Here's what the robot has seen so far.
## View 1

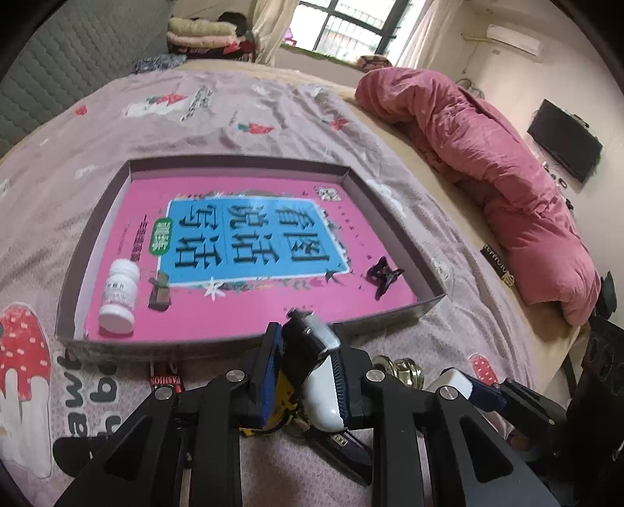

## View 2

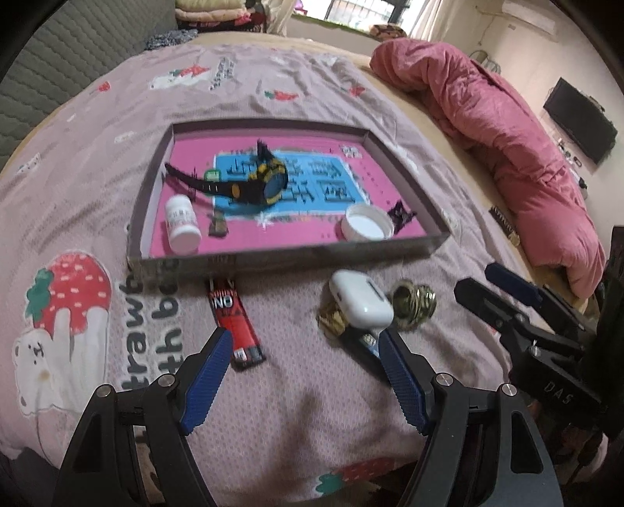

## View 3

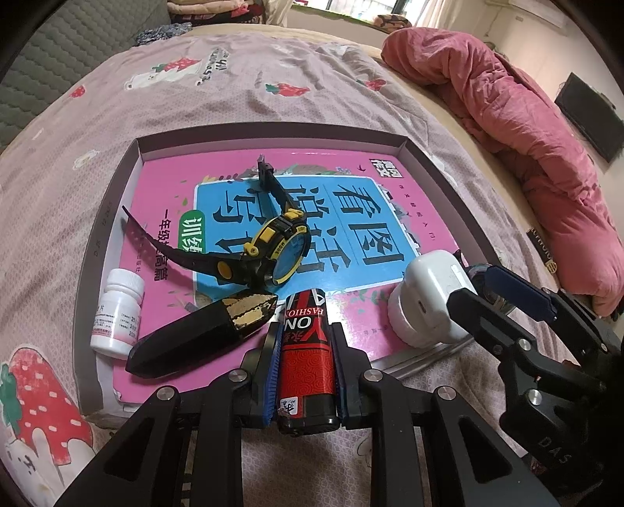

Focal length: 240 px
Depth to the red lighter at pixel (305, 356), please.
roughly 99 millimeters

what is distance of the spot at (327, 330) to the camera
roughly 112 millimeters

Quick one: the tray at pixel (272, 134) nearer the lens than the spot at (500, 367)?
no

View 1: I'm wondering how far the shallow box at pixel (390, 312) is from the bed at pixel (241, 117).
roughly 457 millimeters

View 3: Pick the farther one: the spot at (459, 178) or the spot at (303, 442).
the spot at (459, 178)

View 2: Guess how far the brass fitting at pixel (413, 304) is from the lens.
roughly 189 millimeters

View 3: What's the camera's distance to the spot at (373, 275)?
roughly 166 millimeters

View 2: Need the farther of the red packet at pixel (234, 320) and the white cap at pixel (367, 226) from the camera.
the white cap

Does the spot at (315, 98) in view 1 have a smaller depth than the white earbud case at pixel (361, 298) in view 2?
no

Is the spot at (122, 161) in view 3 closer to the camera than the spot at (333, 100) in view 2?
yes

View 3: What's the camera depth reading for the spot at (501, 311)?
roughly 139 millimeters

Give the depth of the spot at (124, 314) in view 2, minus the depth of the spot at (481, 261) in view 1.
-215 millimeters

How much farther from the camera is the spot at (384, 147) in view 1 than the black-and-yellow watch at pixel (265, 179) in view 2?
273 millimeters

